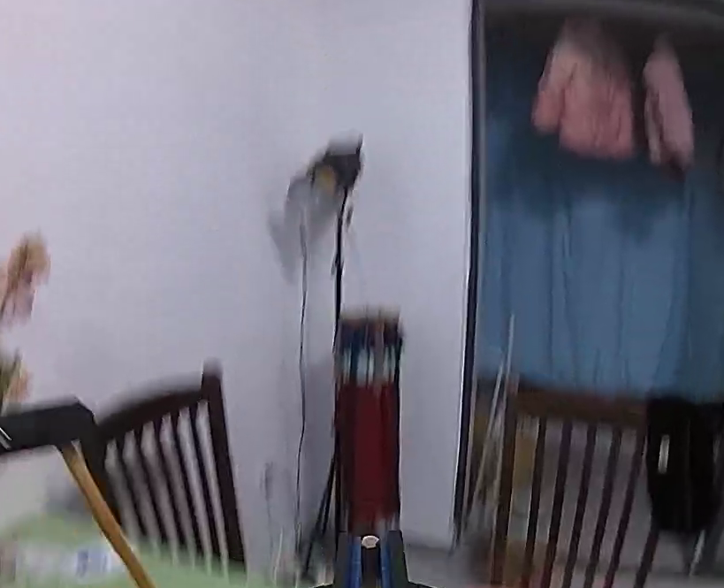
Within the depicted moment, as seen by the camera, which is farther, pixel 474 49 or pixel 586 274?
pixel 586 274

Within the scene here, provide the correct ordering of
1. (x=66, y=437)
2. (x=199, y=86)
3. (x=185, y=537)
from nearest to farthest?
1. (x=66, y=437)
2. (x=185, y=537)
3. (x=199, y=86)

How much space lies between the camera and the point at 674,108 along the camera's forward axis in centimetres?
202.6

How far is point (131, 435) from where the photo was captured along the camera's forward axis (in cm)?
97.9

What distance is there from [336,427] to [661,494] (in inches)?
45.55

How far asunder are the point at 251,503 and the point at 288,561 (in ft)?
1.169

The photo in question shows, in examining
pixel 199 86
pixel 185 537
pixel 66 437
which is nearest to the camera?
pixel 66 437

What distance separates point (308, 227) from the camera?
1888mm

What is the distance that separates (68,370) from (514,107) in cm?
264.8

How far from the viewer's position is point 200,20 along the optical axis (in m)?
1.359

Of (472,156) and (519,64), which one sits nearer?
(472,156)

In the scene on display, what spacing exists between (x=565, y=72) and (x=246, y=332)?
6.040 ft

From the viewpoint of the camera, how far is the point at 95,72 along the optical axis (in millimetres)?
1042

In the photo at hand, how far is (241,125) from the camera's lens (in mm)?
1598

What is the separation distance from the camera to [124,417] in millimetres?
935

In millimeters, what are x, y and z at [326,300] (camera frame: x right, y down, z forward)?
(-122, 20, 1894)

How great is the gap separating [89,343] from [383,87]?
4.509ft

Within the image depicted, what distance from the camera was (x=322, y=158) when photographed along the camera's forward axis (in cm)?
173.8

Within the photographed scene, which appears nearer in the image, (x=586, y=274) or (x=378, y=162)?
(x=378, y=162)

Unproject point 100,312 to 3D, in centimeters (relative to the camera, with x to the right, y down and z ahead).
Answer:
(-57.0, 2.0, 110.0)

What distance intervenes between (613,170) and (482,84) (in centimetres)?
115.6

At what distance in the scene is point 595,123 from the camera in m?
2.342

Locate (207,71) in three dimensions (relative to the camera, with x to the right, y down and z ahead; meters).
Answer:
(-0.428, -0.648, 1.418)
